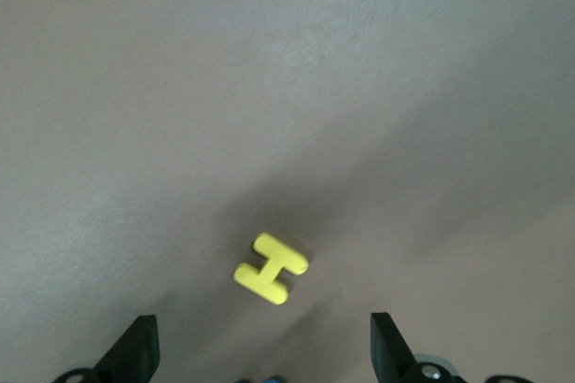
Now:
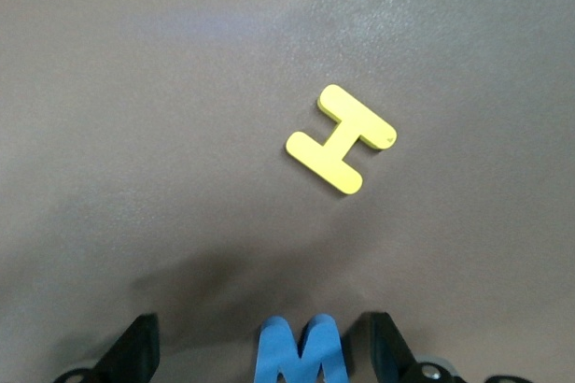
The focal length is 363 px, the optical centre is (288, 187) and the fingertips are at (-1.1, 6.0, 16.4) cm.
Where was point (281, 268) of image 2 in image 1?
[236, 350]
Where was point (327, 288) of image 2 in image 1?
[271, 362]
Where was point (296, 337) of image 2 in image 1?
out of view
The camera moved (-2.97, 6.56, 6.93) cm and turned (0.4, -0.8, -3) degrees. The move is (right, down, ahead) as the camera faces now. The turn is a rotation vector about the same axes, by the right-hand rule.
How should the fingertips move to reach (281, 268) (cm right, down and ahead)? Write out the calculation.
Match in image 1: (236, 350)
Lens distortion: small
With the camera's turn undone = (236, 350) rotated by (-0.4, 0.8, 3) degrees = (232, 350)
Shift in y = 350 - 268 = 82 px
Pixels from centre = 350 - 187 = 163 px
Depth = (focal length · move down - pixels from centre · move ahead) / shift = (363 · 6.56 - 163 · 6.93) / 82 = (2381.28 - 1129.59) / 82 = 1251.69 / 82 = 15.3 cm
Right of the camera = (x - centre x) · depth / focal length = (281 - 288) · 15.3 / 363 = -0.3 cm
Down from the camera = (y - centre y) · depth / focal length = (268 - 187) · 15.3 / 363 = 3.4 cm
From the fingertips = (right, down, depth) - fingertips = (-0.3, 3.4, 15.3) - (-1.1, 6.0, 16.4) = (0.8, -2.6, -1.1) cm
Between the fingers? no
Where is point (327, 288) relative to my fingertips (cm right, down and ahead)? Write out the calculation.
Match in image 1: (271, 362)
Lens distortion: small
With the camera's turn undone = (271, 362) rotated by (-0.4, 0.8, 3) degrees = (267, 364)
Shift in y = 364 - 288 = 76 px
Pixels from centre = 364 - 187 = 177 px
Depth = (focal length · move down - pixels from centre · move ahead) / shift = (363 · 6.56 - 177 · 6.93) / 76 = (2381.28 - 1226.61) / 76 = 1154.67 / 76 = 15.2 cm
Right of the camera = (x - centre x) · depth / focal length = (327 - 288) · 15.2 / 363 = 1.6 cm
Down from the camera = (y - centre y) · depth / focal length = (288 - 187) · 15.2 / 363 = 4.2 cm
From the fingertips = (right, down, depth) - fingertips = (1.6, 4.2, 15.2) - (-1.1, 6.0, 16.4) = (2.7, -1.8, -1.2) cm
Between the fingers? no
